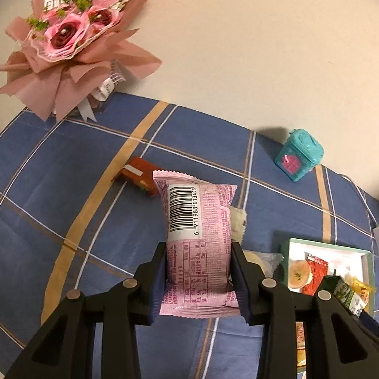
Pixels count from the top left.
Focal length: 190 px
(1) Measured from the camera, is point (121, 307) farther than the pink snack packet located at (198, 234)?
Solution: no
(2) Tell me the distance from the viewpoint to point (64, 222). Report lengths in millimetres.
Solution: 245
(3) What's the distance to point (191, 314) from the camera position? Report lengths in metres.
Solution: 0.095
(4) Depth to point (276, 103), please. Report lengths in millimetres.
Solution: 365
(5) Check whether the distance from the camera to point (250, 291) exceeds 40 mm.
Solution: yes
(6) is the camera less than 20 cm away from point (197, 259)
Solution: yes
